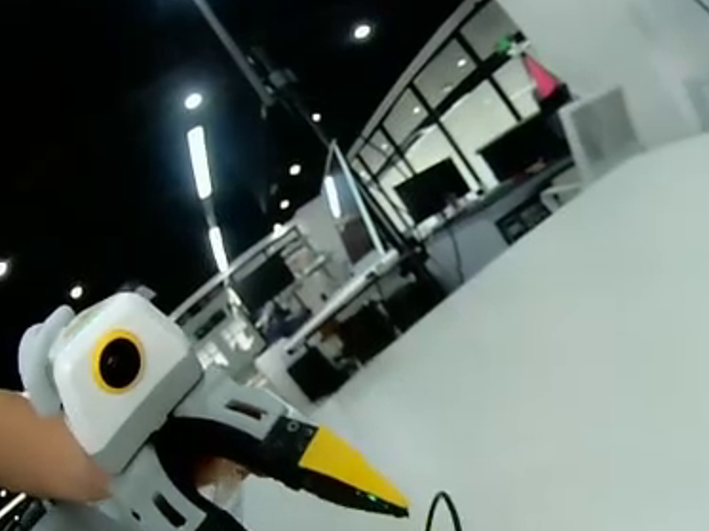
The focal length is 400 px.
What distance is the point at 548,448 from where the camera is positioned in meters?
0.191

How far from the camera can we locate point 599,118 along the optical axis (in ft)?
4.382

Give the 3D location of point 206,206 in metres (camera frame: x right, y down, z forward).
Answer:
(-1.452, -0.614, 3.715)

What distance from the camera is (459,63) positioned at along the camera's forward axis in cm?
311.0

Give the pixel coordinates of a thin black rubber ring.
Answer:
(440, 530)

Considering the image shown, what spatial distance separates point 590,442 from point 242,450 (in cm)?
18.0

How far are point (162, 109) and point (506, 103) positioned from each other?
254.5 centimetres

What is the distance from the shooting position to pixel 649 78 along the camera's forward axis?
148.9cm

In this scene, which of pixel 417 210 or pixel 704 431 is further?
pixel 417 210

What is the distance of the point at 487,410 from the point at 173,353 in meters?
0.223

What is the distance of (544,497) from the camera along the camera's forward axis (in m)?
0.159

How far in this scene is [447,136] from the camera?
3.553 m

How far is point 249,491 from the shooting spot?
456 millimetres

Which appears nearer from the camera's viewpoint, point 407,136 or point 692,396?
point 692,396

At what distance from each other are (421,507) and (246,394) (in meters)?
0.135

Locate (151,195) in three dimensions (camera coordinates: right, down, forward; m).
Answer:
(-1.726, -0.657, 3.051)

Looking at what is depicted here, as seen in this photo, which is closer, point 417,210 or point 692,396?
point 692,396

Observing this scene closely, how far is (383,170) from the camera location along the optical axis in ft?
14.455
